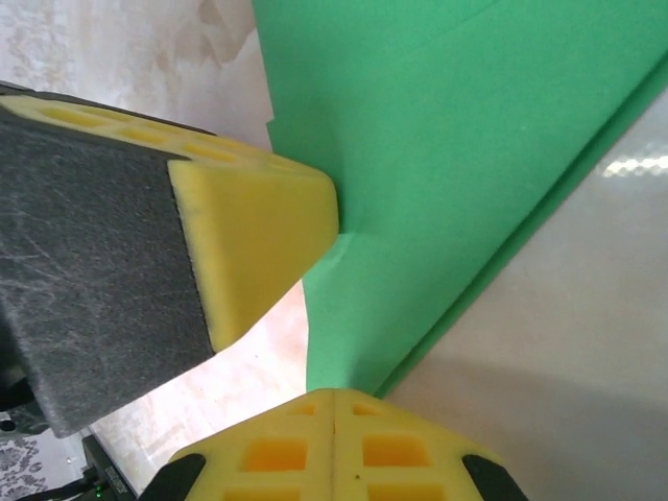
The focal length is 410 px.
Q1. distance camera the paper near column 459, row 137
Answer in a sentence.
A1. From where the picture was taken, the paper near column 459, row 137 is about 72 mm away.

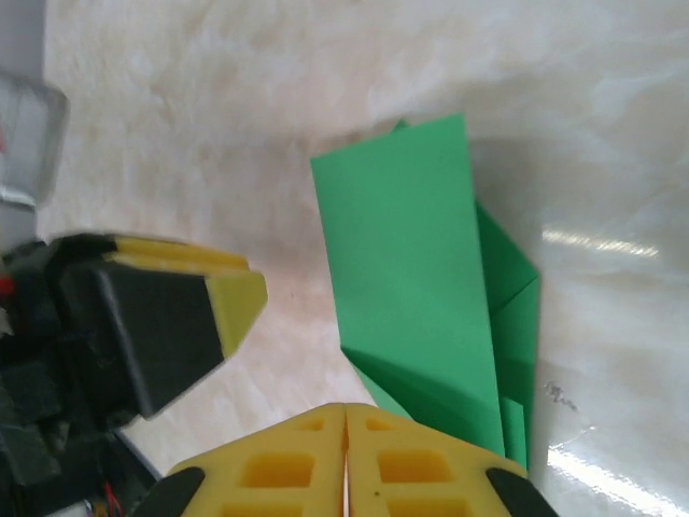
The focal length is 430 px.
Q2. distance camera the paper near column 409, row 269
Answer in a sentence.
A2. From where the picture was taken, the paper near column 409, row 269 is about 165 mm away.

